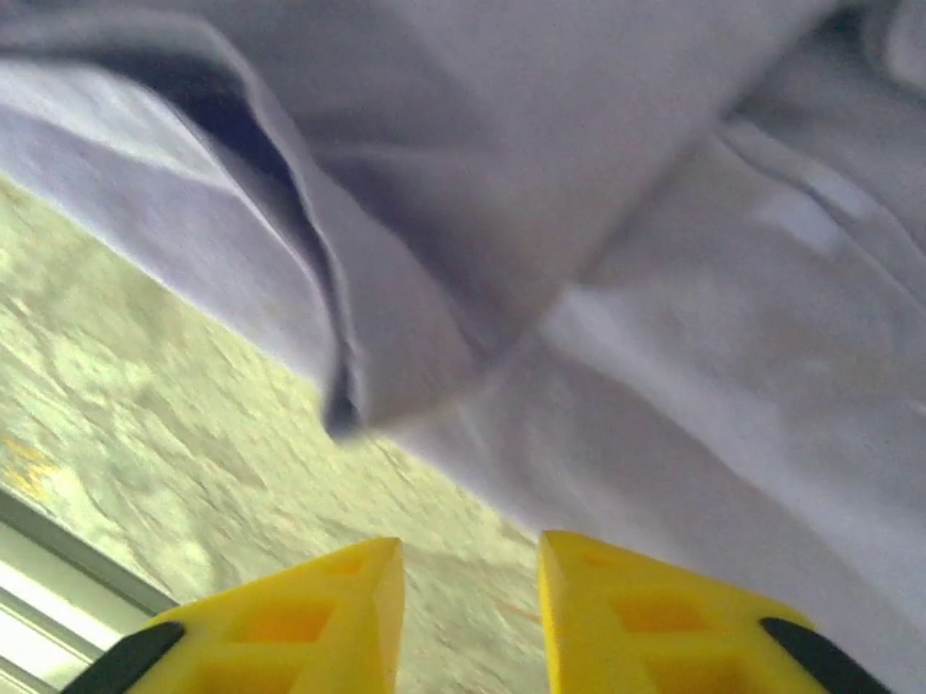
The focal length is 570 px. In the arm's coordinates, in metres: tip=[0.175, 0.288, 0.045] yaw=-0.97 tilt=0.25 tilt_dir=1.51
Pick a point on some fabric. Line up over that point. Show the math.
Fabric: at (589, 246)
Where the gripper would land: (493, 487)
Offset right in the image ≈ 0.018 m
Offset up in the image ≈ 0.049 m
Image right, in the arm's axes = (cos(yaw), sin(yaw)) = (cos(-0.97), sin(-0.97)) = (0.565, -0.825)
Image up, in the arm's axes = (-sin(yaw), cos(yaw)) = (0.825, 0.565)
Move = offset right · image right + offset up · image up = 0.018 · (0.565, -0.825) + 0.049 · (0.825, 0.565) = (0.051, 0.013) m
Goal = tip + move = (0.175, 0.288) + (0.051, 0.013) = (0.226, 0.301) m
Distance to move = √(0.051² + 0.013²) = 0.053 m
Lined up already (within 0.02 m)? 0.053 ≥ 0.02, so no
